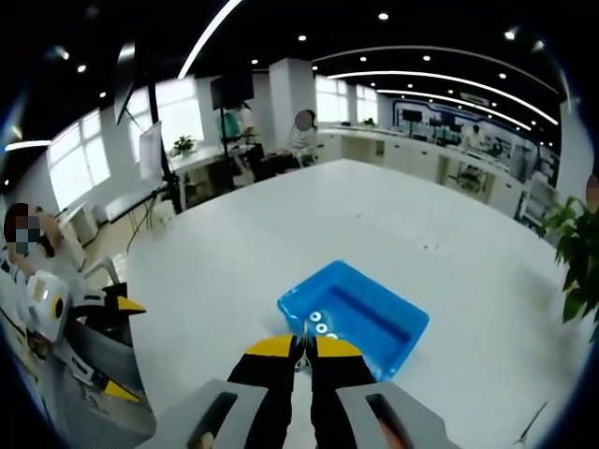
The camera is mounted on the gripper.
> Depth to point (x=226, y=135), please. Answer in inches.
59.9 inches.
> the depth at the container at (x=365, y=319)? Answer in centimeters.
26.4 centimeters.
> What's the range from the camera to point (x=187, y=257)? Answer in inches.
16.2 inches.
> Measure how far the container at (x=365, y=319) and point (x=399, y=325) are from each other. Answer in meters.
0.052 meters.
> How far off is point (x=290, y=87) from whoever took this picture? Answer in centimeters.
309.0 centimeters.
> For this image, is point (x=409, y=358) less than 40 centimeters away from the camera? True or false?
True.
